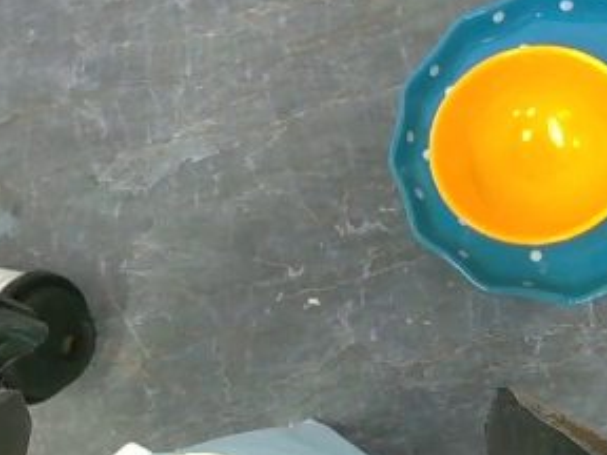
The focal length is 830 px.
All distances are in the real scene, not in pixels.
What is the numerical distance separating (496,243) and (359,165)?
0.11 meters

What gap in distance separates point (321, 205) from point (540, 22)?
0.18 metres

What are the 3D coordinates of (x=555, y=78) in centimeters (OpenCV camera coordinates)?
(14.0, -8.2, 47.3)

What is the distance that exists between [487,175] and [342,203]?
0.11 meters

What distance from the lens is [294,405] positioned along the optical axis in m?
0.53

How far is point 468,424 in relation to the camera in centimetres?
49.7

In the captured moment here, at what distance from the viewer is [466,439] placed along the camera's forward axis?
1.624 ft

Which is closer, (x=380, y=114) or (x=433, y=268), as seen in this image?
(x=433, y=268)

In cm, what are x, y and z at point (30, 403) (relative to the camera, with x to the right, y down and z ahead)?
(-18.0, 11.6, 52.6)

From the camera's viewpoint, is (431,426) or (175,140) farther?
(175,140)

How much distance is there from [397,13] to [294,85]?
8.4 cm

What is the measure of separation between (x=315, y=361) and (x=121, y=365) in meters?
0.14

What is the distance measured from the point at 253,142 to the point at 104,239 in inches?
5.15

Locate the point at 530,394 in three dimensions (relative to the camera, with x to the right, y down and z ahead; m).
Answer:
(0.135, 0.100, 0.491)

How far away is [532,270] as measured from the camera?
49.8 cm

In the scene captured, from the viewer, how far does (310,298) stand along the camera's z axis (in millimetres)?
543

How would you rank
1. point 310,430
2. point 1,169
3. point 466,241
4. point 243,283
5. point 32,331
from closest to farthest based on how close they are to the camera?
point 32,331, point 310,430, point 466,241, point 243,283, point 1,169

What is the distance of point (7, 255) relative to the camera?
0.62 meters

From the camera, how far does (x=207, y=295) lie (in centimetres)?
56.4

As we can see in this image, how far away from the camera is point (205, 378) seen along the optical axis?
1.807ft

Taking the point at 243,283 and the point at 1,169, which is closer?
the point at 243,283

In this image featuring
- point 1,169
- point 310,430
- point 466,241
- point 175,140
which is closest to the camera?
point 310,430

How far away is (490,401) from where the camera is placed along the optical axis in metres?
0.50
